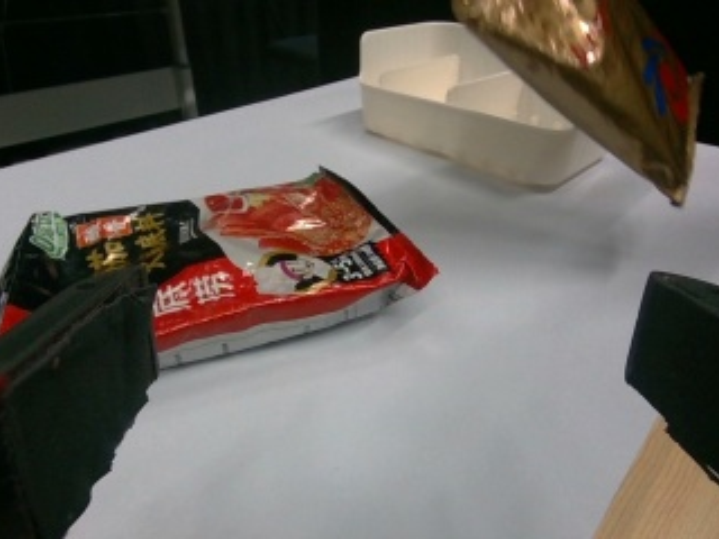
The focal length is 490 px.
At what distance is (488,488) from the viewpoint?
0.609 ft

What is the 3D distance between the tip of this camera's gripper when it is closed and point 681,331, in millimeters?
57

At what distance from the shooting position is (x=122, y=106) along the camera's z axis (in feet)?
5.58

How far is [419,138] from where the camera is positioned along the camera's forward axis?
1.501ft

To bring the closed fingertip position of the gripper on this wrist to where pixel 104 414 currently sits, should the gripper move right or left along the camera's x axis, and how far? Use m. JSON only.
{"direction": "left", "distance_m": 0.043}

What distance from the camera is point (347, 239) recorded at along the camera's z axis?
0.28 metres

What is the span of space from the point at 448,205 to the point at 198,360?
0.736 feet

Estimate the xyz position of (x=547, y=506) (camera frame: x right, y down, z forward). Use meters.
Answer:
(0.069, 0.087, 0.180)

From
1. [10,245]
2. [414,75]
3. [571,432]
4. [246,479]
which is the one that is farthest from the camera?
[414,75]

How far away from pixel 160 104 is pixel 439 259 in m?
1.79

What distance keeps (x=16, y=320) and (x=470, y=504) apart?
0.21 metres

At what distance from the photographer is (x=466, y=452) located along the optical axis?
0.20 metres

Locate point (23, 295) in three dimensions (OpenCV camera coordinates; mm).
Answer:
(-163, 13, 231)

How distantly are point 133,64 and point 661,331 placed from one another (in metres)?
2.18

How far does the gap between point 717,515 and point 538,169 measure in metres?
0.27

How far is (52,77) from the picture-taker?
5.595ft

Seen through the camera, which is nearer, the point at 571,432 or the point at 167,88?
the point at 571,432

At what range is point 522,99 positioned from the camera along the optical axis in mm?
497

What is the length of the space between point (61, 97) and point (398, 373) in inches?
69.02

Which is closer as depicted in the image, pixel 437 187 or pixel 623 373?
pixel 623 373

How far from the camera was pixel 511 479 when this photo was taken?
0.19m

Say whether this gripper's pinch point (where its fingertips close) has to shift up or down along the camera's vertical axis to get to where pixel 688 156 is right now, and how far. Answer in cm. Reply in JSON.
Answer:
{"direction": "up", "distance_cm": 7.1}

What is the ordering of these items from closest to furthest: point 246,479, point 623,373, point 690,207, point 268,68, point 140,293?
1. point 140,293
2. point 246,479
3. point 623,373
4. point 690,207
5. point 268,68

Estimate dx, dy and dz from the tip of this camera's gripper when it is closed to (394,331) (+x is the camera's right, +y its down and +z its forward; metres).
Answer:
(0.012, 0.025, 0.144)

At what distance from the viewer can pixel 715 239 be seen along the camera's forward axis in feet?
1.13

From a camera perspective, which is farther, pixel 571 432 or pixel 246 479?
pixel 571 432

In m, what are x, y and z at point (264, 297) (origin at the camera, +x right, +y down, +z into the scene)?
(-0.045, 0.013, 0.227)
